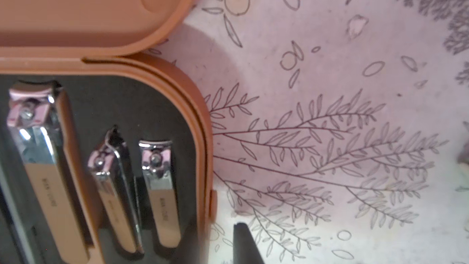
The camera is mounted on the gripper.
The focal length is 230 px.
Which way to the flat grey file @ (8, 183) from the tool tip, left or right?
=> Left
